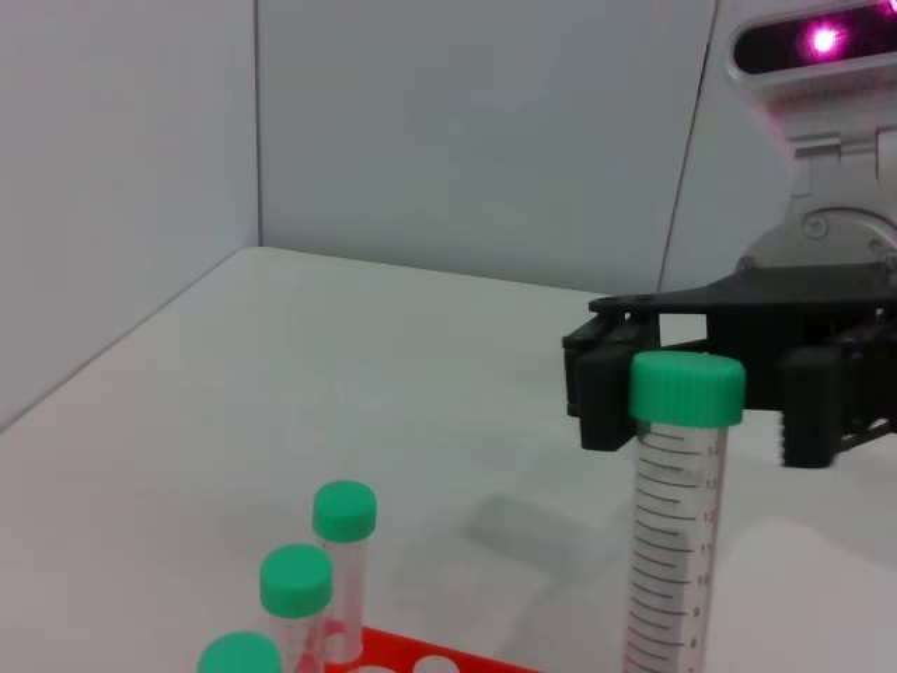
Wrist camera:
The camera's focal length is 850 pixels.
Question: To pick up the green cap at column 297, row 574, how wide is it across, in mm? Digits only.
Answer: 20

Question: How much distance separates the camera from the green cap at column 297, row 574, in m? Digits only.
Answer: 0.244

